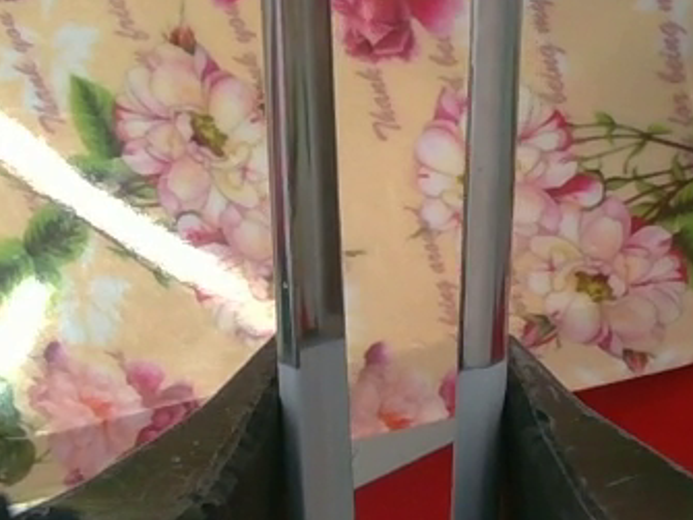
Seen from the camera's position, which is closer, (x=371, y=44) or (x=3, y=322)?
(x=371, y=44)

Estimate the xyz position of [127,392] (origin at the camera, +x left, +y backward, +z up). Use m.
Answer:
(0.054, -0.227, -0.033)

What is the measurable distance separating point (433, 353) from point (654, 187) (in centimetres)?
6.2

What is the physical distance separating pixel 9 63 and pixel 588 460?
5.78 inches

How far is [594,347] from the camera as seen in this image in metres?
0.195

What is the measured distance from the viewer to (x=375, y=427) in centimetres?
20.5

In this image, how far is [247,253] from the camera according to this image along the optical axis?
0.202m

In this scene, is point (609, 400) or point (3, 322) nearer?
point (609, 400)

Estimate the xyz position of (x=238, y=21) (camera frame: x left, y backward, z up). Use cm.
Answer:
(2.1, -17.5, 4.7)

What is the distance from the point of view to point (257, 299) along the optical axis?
0.683 feet

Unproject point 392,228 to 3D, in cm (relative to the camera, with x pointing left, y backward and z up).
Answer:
(-1.0, -19.5, 0.7)

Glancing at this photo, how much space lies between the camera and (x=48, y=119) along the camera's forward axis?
190 millimetres

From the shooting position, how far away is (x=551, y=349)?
0.651 ft

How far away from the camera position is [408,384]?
0.207 m

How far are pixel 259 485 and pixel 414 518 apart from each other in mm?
120

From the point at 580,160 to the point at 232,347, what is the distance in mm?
92

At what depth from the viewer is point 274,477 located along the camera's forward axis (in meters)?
0.114

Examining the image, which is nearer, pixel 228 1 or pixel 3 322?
pixel 228 1

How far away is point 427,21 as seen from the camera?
0.171 metres

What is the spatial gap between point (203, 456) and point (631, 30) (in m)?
0.120

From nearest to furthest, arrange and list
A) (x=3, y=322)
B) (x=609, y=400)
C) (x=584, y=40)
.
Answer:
(x=584, y=40)
(x=609, y=400)
(x=3, y=322)

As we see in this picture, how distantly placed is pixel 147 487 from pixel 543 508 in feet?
0.126

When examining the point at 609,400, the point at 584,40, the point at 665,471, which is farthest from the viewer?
the point at 609,400
